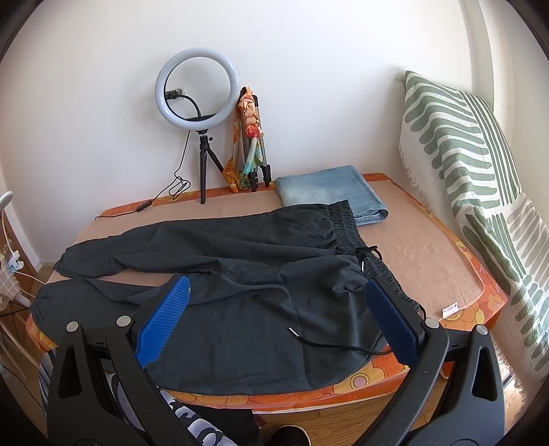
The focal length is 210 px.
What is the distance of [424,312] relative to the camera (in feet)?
0.831

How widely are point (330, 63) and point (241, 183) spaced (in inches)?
19.83

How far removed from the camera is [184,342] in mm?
254

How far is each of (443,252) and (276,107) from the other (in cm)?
61.7

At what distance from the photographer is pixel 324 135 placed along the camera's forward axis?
0.667 m

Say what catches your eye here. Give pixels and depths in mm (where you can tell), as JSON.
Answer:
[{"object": "tripod", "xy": [203, 160], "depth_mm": 613}, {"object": "black drawstring", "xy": [329, 345], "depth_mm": 233}, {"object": "scarf", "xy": [250, 137], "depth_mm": 560}, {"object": "orange-edged table", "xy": [445, 261], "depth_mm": 333}, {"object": "green-striped cushion", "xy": [463, 172]}]

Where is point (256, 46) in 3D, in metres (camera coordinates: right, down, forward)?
(-0.059, -0.521, 0.494)

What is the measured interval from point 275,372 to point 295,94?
69.8 cm

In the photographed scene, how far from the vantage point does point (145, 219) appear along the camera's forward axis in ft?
1.948

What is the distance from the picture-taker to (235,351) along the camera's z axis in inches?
9.68

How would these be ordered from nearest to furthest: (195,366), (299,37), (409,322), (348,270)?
(409,322) < (195,366) < (348,270) < (299,37)

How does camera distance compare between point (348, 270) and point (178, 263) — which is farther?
point (178, 263)

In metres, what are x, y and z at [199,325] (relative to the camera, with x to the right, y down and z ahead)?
(-0.118, 0.170, 0.284)

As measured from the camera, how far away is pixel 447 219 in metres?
0.468

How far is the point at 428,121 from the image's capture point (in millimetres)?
493

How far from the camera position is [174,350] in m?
0.240

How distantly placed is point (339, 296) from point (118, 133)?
0.846 meters

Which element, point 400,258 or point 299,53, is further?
point 299,53
